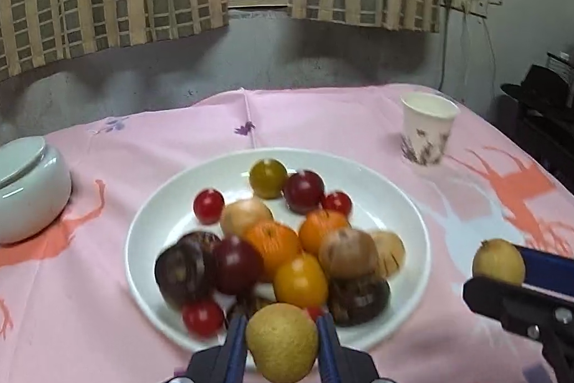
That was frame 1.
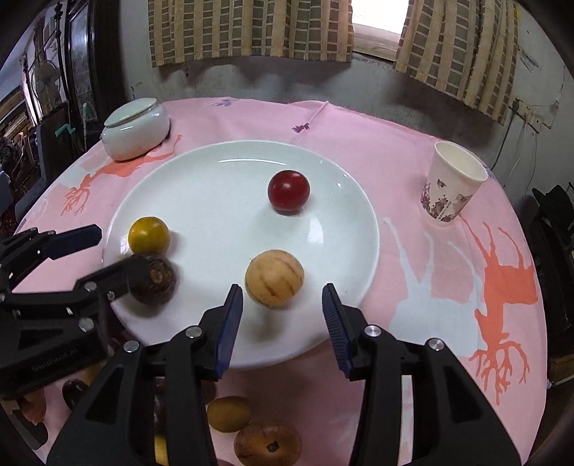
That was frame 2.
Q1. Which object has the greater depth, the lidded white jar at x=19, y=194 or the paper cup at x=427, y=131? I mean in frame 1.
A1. the paper cup

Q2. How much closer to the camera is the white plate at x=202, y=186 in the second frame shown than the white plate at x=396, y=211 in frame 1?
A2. 6.4 centimeters

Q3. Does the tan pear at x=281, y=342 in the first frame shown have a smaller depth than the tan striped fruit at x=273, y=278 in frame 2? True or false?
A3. true

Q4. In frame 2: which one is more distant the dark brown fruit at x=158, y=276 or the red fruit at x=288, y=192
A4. the red fruit

